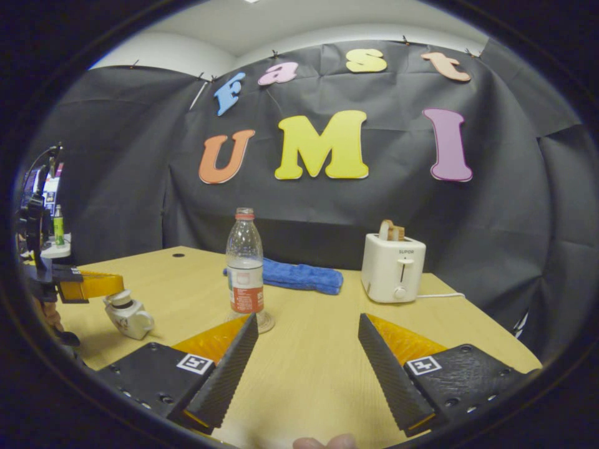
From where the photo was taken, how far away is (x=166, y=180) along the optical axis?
1.103 meters

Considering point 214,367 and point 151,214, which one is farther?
point 151,214

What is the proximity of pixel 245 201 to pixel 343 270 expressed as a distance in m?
0.509

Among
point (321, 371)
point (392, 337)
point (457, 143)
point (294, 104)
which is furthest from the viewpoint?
point (294, 104)

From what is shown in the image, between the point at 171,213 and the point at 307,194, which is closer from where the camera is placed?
the point at 307,194

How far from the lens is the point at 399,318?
1.142ft

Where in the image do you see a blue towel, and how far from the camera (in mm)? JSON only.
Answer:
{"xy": [300, 276], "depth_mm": 581}

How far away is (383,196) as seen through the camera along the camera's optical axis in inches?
24.07

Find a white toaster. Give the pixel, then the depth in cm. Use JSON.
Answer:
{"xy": [394, 268], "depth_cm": 40.7}

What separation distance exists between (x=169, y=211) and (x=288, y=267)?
91.6cm

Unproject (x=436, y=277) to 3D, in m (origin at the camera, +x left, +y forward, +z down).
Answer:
(-0.476, 0.559, 0.210)

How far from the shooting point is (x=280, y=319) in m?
0.366

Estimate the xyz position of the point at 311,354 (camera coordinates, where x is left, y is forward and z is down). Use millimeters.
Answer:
(-16, 253, 231)

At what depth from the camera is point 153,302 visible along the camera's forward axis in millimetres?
356

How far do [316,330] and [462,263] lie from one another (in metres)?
0.564

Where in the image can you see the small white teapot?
[130, 316]

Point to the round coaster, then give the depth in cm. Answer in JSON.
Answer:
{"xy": [266, 323], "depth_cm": 33.8}

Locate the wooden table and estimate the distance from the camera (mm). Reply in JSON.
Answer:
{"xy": [316, 374], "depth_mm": 202}

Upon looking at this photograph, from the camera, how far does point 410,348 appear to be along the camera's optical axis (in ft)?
0.257

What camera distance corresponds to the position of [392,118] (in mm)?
590

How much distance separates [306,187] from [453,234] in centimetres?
55.6

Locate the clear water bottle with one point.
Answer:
(244, 268)

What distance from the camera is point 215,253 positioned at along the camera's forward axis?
0.886 meters
